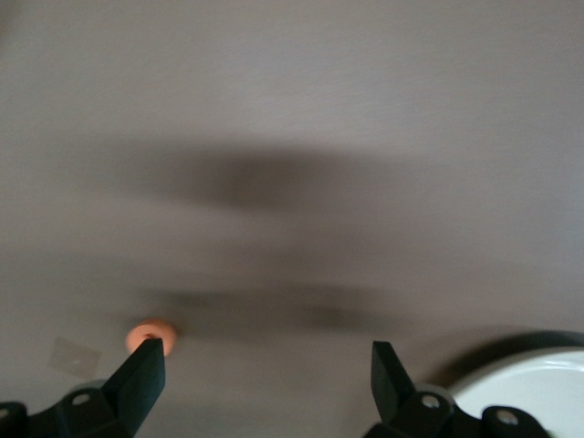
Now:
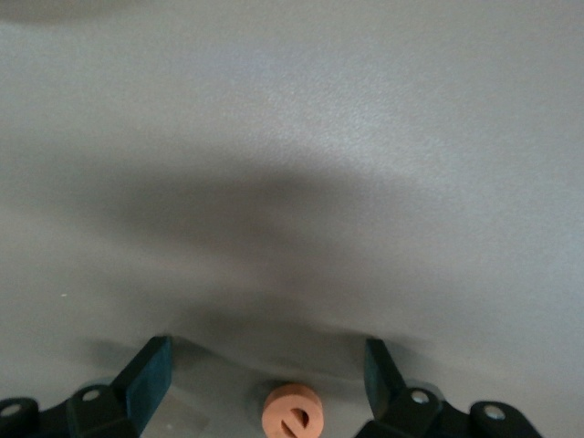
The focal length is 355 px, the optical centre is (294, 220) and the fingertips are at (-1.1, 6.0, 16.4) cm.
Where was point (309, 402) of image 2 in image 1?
[163, 332]
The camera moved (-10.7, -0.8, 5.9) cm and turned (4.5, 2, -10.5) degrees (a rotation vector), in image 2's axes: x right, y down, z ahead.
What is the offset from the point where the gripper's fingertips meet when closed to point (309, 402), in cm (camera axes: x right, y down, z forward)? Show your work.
In image 1: (163, 332)
Lens distortion: small
With the camera's turn undone = (163, 332) rotated by (-4.5, -2, 10.5) degrees = (123, 337)
Parallax in x = 123 - 309 = -186 px
Pixels from centre = 123 - 294 = -171 px
Depth = (focal length * move right - pixels from centre * move ahead) / parallax = (355 * (-10.7) - (-171) * 5.9) / (-186) = (-3798.5 - (-1008.9)) / (-186) = -2789.6 / (-186) = 15.0 cm
Right of the camera = (x - centre x) * depth / focal length = (309 - 294) * 15.0 / 355 = 0.6 cm
Down from the camera = (y - centre y) * depth / focal length = (402 - 220) * 15.0 / 355 = 7.7 cm
Offset = (right, down, depth) - fingertips = (0.6, 7.7, 15.0) - (-1.1, 6.0, 16.4) = (1.7, 1.7, -1.4) cm
Between the fingers? maybe
